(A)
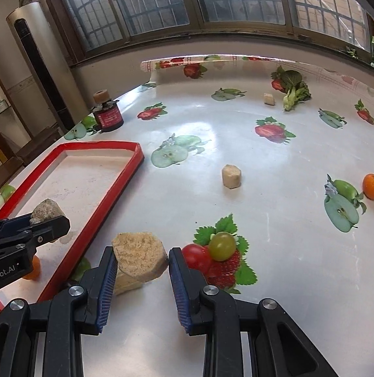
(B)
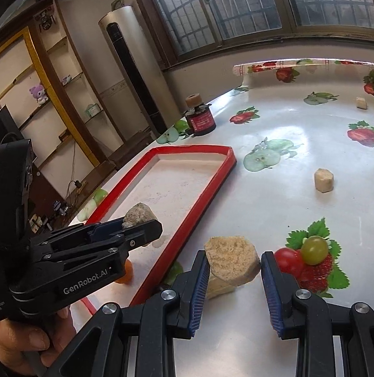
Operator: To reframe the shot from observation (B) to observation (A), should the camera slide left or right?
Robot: right
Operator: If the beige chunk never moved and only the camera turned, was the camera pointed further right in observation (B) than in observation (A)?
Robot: no
